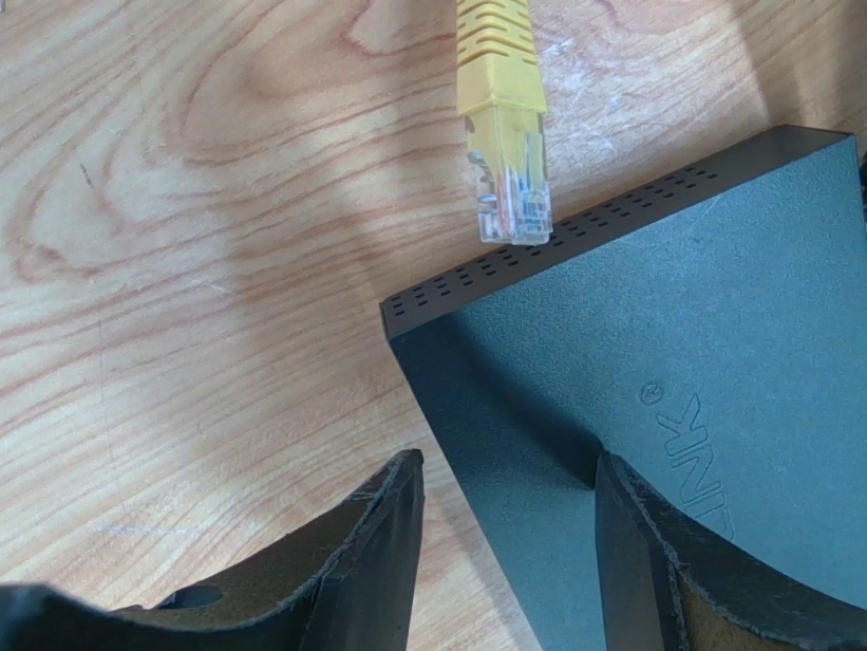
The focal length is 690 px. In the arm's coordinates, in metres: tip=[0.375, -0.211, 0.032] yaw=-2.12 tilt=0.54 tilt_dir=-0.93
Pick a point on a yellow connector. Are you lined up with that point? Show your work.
Yellow connector: at (498, 96)
Going straight down, the gripper lands at: (507, 474)
Offset right in the picture ≈ -0.004 m
Offset up in the picture ≈ 0.075 m
Picture right, in the arm's axes = (cos(yaw), sin(yaw)) = (cos(-2.12), sin(-2.12)) = (-0.522, -0.853)
Picture up, in the arm's axes = (-sin(yaw), cos(yaw)) = (0.853, -0.522)
Move = offset right × picture right + offset up × picture up = -0.004 × (-0.522, -0.853) + 0.075 × (0.853, -0.522) = (0.066, -0.036) m
Goal = tip + move = (0.375, -0.211) + (0.066, -0.036) = (0.441, -0.247) m
Length of the move = √(0.066² + (-0.036)²) = 0.075 m
Lined up (within 0.02 m)? 0.075 ≥ 0.02, so no
